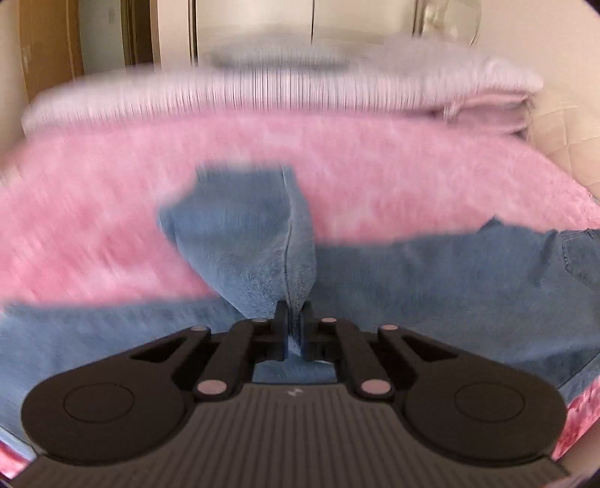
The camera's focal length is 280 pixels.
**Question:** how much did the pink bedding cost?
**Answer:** i can't tell its price from a photo.

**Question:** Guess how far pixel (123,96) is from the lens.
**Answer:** 623 millimeters

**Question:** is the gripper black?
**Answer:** yes, it's black

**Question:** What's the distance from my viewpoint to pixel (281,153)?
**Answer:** 481 millimeters

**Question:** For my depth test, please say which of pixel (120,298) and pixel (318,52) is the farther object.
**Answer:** pixel (318,52)

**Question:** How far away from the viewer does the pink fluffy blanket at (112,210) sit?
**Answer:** 344 millimeters

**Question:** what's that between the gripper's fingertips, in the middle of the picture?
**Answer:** it's a pinched-up part of some blue denim clothing.

